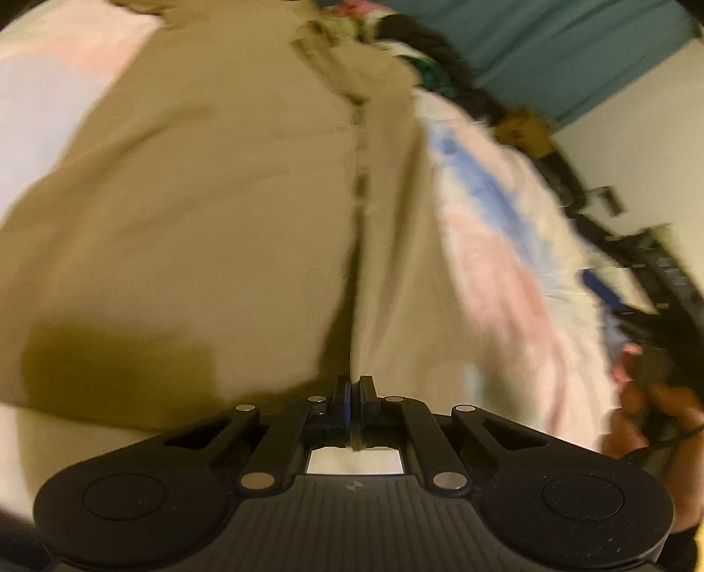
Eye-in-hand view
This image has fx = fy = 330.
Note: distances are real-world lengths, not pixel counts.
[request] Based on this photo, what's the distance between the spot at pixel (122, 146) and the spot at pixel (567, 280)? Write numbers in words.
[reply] Seventy-five centimetres.
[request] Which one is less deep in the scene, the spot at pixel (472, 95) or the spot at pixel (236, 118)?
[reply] The spot at pixel (236, 118).
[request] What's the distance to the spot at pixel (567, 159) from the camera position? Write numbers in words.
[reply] One hundred fifty-four centimetres.
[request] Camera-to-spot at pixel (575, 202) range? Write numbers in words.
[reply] One hundred forty-one centimetres.
